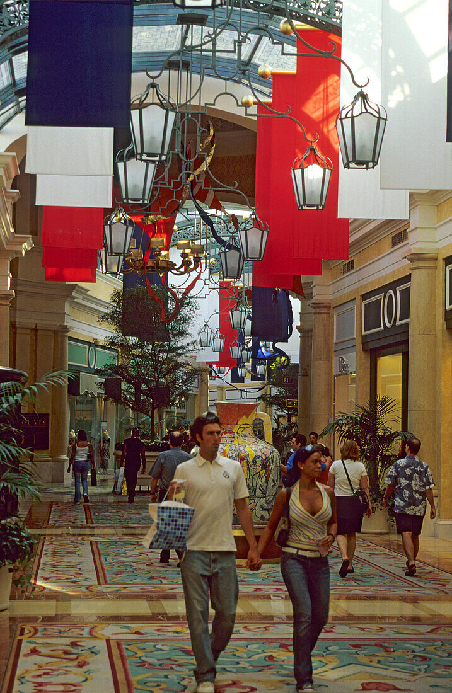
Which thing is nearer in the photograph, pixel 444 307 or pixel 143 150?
pixel 143 150

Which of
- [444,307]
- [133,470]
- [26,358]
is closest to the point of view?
[444,307]

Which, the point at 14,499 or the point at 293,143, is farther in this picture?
the point at 293,143

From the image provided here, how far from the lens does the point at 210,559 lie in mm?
4734

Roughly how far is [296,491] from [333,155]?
5.75 meters

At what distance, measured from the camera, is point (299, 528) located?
194 inches

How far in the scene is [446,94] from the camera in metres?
6.43

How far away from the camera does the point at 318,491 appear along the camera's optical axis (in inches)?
199

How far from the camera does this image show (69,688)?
4.70m

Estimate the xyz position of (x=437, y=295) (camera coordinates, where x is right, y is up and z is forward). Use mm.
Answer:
(3104, 746, 13133)

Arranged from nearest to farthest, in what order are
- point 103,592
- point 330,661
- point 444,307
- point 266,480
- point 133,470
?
point 330,661 → point 103,592 → point 266,480 → point 444,307 → point 133,470

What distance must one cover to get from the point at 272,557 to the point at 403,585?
1.72 m

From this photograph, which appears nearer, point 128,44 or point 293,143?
point 128,44

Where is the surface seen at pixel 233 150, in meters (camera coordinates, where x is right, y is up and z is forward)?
(0.15, 3.98, 18.19)

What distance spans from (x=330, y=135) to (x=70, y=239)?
12.4 feet

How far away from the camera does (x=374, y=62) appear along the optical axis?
907 cm

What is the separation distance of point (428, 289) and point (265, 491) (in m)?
4.93

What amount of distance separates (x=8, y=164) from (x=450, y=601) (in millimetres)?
8957

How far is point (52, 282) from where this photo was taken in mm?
24141

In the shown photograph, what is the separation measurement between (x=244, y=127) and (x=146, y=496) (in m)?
8.26

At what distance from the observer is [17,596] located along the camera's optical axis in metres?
7.52

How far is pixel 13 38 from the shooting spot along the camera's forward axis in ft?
38.4

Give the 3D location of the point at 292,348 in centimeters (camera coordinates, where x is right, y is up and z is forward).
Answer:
(307, -10, 4147)
